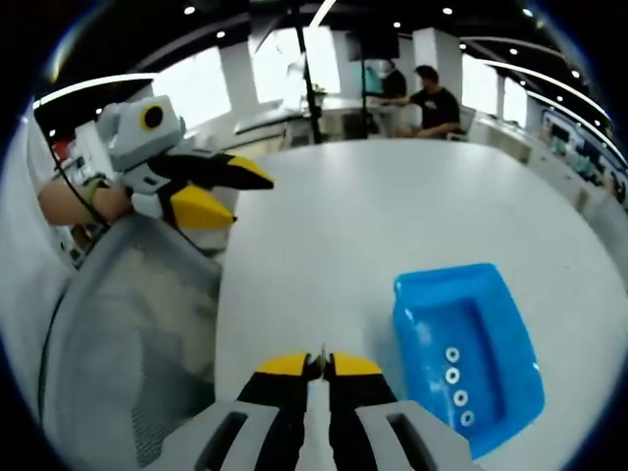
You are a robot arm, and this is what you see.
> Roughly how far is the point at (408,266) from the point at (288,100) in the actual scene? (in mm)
857
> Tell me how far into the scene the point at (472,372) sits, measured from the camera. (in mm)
137
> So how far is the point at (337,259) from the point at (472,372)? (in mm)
215
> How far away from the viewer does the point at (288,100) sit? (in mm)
724
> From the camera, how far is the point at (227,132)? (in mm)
3420
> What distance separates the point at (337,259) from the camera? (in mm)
271
